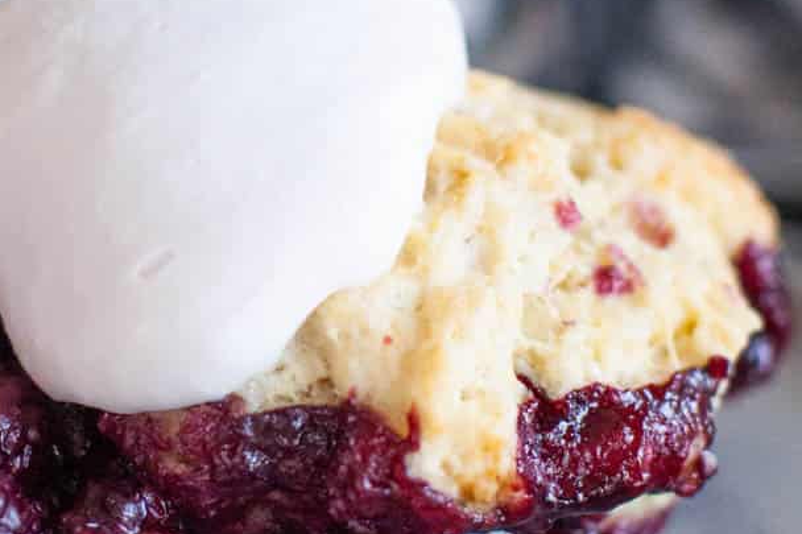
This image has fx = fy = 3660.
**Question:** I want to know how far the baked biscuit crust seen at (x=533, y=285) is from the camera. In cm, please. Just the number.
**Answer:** 35.9

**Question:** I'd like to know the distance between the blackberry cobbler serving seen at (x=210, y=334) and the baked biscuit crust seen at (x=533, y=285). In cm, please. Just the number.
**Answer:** 3.7

